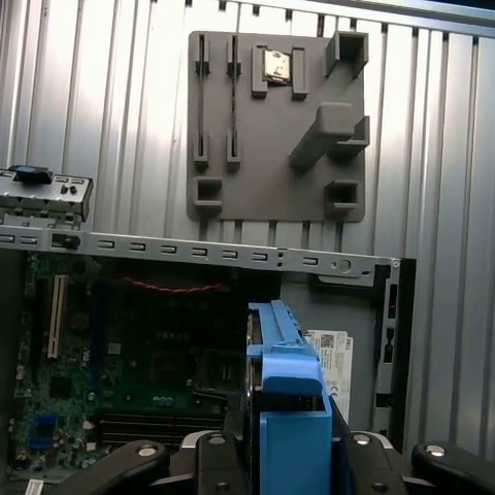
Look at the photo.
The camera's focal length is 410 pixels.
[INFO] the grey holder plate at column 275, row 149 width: 202 mm
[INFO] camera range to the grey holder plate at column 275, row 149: 471 mm
